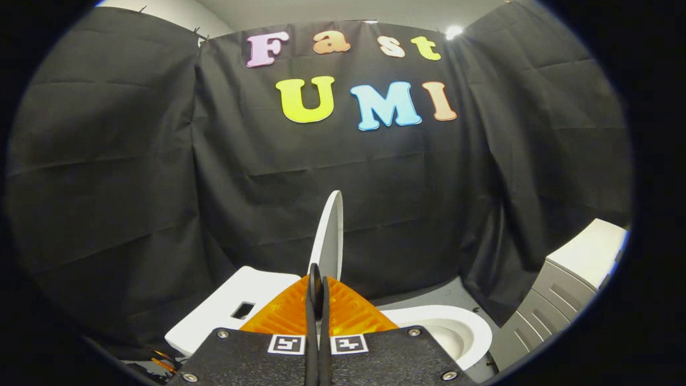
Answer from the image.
(1) Need the farther of the point at (x=431, y=319) and the point at (x=397, y=143) from the camera. Format: JSON
Solution: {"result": "point at (x=397, y=143)"}
(2) What is the distance between the camera and the point at (x=180, y=273) (mm)? Format: JSON
Solution: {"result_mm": 697}
(3) Estimate depth: the point at (x=215, y=240). Give it in mm. Format: JSON
Solution: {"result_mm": 986}
